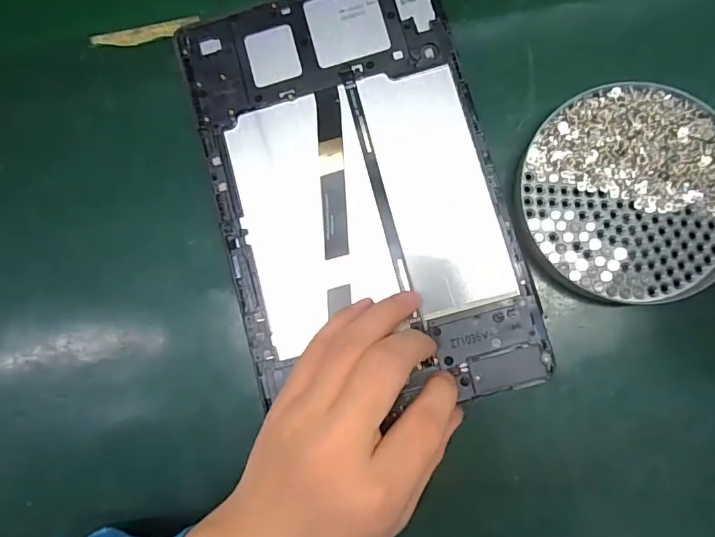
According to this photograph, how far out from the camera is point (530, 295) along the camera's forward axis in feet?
0.829

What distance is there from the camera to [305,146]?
268mm

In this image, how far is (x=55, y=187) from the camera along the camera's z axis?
0.304 meters

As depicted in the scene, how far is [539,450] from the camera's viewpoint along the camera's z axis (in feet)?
0.861

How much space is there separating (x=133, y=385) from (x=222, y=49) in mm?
198

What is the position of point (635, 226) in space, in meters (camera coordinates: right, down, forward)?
(0.146, -0.022, 0.253)

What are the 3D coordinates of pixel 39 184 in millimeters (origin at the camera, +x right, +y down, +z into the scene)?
(-194, -52, 305)

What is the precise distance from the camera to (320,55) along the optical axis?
0.889 feet

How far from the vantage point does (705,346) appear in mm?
263

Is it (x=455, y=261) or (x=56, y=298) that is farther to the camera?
(x=56, y=298)

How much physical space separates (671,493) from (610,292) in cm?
10.8

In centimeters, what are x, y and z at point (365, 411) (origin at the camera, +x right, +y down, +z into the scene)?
(0.3, 5.7, 20.2)

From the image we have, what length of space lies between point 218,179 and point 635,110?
0.226 meters

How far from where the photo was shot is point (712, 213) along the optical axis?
0.249 meters

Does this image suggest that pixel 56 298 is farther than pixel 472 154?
Yes

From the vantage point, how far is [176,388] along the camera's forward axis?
287 millimetres

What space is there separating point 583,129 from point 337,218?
0.139 meters

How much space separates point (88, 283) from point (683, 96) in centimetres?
34.8

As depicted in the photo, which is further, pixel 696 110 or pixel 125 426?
pixel 125 426

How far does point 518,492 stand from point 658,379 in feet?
0.316

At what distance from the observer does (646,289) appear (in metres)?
0.251
